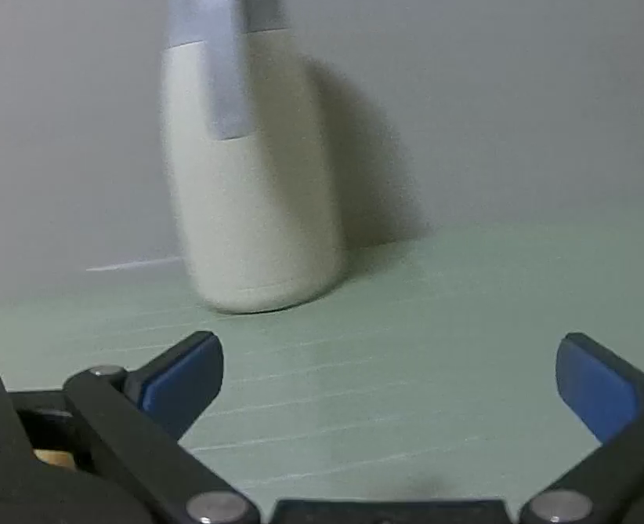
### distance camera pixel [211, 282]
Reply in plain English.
The z-distance from the camera to pixel [211, 282] is 475 mm.

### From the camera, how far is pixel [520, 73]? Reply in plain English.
The range from the camera to pixel [520, 73] is 554 mm.

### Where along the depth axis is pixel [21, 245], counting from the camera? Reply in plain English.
Along the camera's viewing axis, pixel [21, 245] is 583 mm out.

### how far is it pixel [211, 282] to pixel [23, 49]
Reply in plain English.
The 3D distance between pixel [211, 282] and pixel [23, 49] comes to 326 mm.

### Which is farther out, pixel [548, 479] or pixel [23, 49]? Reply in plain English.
Between pixel [548, 479] and pixel [23, 49], the one lying at greater depth is pixel [23, 49].

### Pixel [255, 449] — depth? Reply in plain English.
From the lens, pixel [255, 449] is about 300 mm away.

